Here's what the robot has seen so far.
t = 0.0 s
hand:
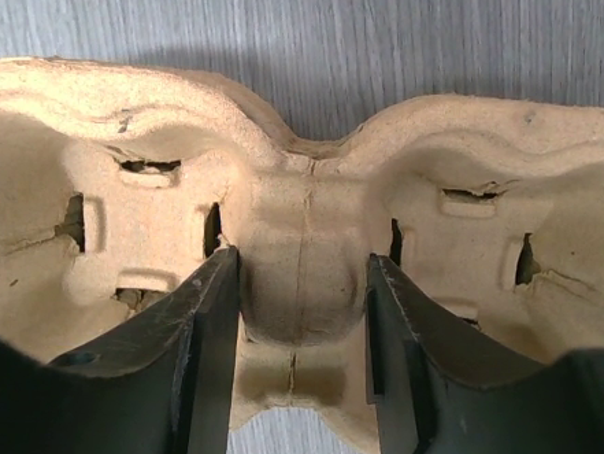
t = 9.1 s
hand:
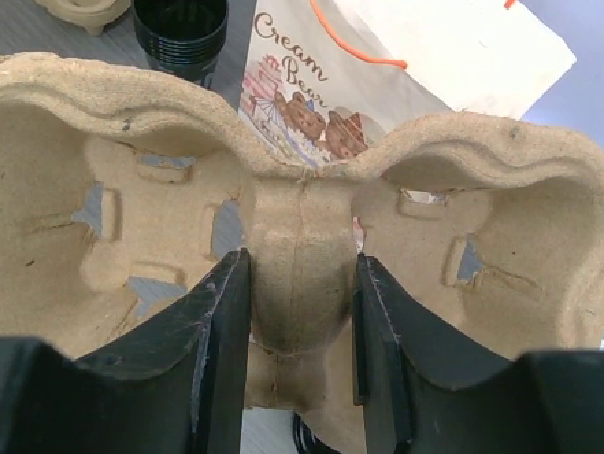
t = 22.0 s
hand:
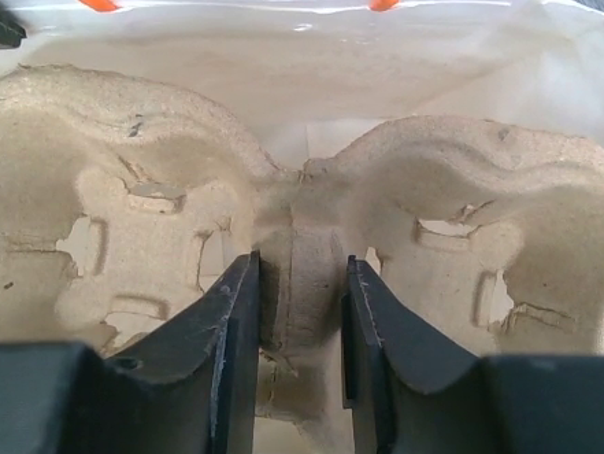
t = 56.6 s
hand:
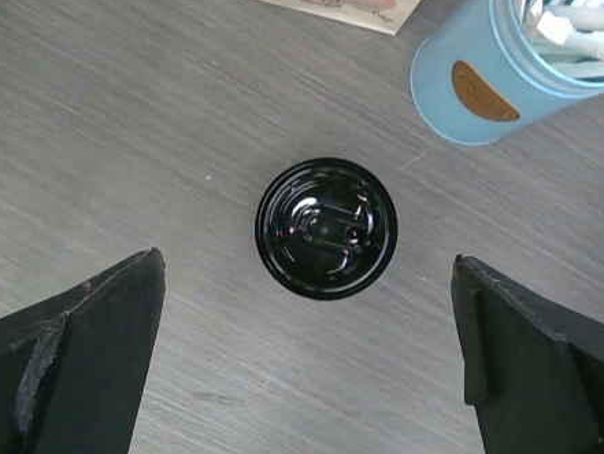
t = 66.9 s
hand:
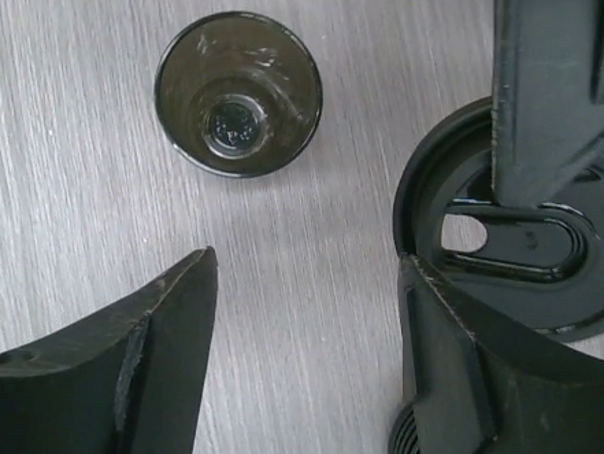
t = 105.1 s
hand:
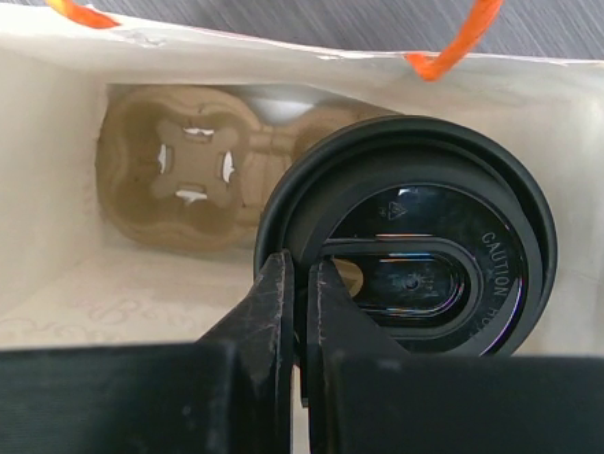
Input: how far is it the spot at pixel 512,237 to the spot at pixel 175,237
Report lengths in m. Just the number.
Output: 0.278
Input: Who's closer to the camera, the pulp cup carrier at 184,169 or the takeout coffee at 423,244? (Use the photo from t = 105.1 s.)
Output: takeout coffee
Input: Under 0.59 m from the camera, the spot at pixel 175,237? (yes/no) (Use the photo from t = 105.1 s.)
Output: Yes.
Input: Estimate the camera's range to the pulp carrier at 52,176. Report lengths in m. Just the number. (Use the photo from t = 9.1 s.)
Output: 0.176
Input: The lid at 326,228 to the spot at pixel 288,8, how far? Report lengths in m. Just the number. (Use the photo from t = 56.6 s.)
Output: 0.201
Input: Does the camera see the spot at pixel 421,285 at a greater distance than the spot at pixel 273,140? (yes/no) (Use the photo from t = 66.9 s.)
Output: No.
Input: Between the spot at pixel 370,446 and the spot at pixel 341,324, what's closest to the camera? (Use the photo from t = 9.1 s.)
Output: spot at pixel 370,446
